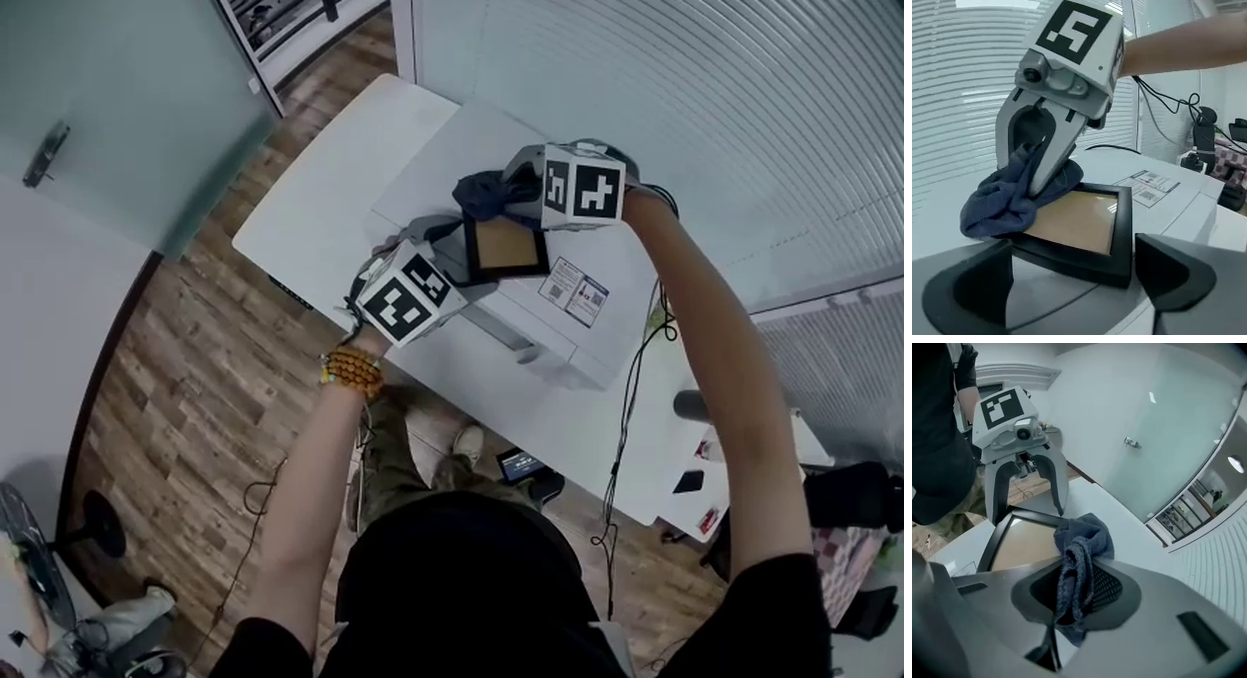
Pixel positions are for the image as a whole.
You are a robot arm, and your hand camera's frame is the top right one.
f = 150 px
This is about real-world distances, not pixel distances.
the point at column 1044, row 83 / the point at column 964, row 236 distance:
6.7 inches
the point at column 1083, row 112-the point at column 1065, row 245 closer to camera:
the point at column 1065, row 245
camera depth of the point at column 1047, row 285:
3.2 inches
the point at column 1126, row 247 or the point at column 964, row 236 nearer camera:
the point at column 1126, row 247
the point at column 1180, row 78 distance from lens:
37.3 inches
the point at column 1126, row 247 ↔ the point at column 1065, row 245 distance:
1.7 inches
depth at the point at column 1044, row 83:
4.8 inches
